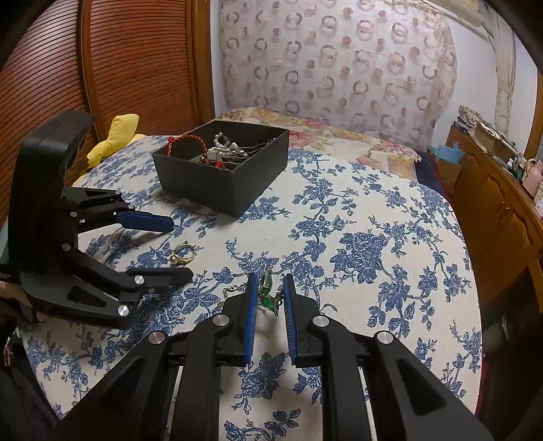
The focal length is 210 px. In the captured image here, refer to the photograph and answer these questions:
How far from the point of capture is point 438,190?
77.0cm

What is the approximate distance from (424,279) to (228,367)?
18.9cm

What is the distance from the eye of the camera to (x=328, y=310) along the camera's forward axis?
147 mm

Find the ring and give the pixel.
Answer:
[183,254]

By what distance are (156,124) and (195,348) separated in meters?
1.236

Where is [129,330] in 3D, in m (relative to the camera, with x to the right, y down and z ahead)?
(-0.115, 0.083, 0.127)

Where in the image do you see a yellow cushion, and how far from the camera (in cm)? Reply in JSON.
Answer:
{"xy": [115, 136], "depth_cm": 51.2}

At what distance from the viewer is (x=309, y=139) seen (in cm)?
106.8

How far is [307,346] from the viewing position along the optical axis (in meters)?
0.067

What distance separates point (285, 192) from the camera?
248 millimetres

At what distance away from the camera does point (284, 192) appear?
249mm

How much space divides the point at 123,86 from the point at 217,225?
3.307 ft

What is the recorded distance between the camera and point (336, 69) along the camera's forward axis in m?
1.420

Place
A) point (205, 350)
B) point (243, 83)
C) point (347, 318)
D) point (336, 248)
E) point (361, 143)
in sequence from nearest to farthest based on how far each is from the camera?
point (205, 350)
point (347, 318)
point (336, 248)
point (361, 143)
point (243, 83)

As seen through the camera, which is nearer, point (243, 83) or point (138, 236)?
point (138, 236)

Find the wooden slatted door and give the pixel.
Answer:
[101, 68]

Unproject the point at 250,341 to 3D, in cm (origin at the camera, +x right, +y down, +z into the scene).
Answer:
(-0.8, 4.3, 7.2)

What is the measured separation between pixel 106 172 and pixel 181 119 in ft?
3.265

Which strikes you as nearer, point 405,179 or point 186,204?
point 186,204

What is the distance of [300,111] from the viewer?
1.839 metres
